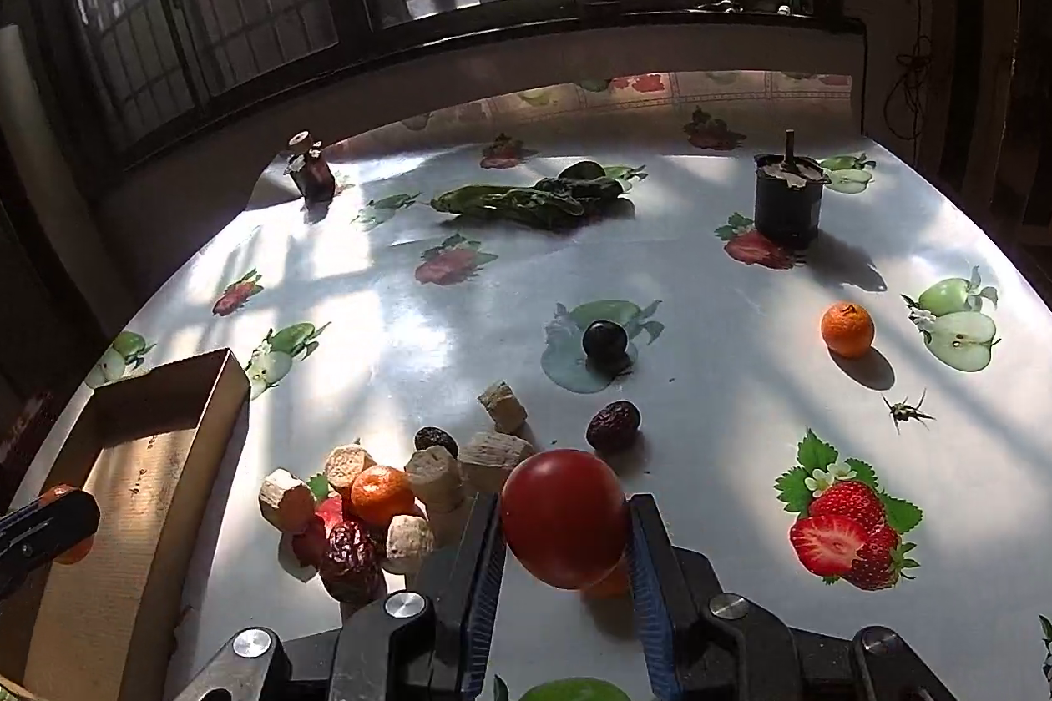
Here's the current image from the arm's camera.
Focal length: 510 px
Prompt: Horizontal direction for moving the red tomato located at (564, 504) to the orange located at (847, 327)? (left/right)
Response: Right.

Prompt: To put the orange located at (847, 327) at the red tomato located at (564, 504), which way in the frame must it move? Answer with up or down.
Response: Down.

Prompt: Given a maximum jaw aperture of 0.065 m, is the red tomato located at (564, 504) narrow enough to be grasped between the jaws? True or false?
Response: True.

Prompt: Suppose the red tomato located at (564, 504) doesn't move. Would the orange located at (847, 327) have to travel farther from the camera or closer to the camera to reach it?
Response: Closer.

